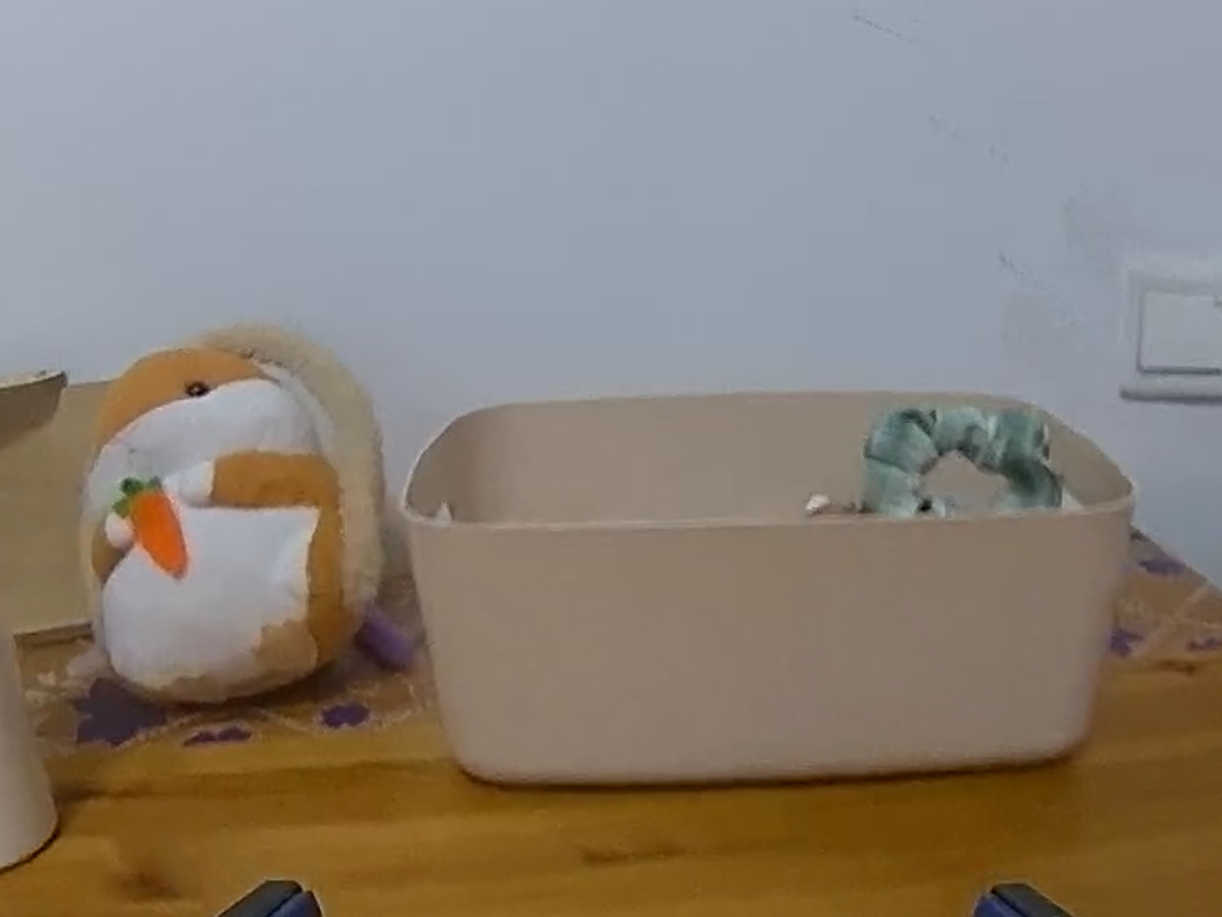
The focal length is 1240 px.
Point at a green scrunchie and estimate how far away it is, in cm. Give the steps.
Location: (962, 460)
Edge pixels: (863, 463), (1050, 453)
Size in the image = √((1050 − 863)² + (463 − 453)²) = 187 px
Actual size ≈ 7.7 cm
Distance from the camera = focal length × actual size / size in the image = 1240 × 7.7 / 187 = 51.1 cm
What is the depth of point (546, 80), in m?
0.64
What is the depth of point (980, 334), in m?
0.73
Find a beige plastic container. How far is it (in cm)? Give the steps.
Location: (771, 650)
Edge pixels: (416, 598), (1127, 574)
Size in the image = √((1127 − 416)² + (598 − 574)²) = 711 px
Actual size ≈ 27.5 cm
Distance from the camera = focal length × actual size / size in the image = 1240 × 27.5 / 711 = 48.0 cm
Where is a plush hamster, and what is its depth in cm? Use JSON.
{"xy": [232, 551], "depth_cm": 52.7}
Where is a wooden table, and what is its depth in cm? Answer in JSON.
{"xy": [655, 883], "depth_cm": 43.9}
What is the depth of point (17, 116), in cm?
60.4
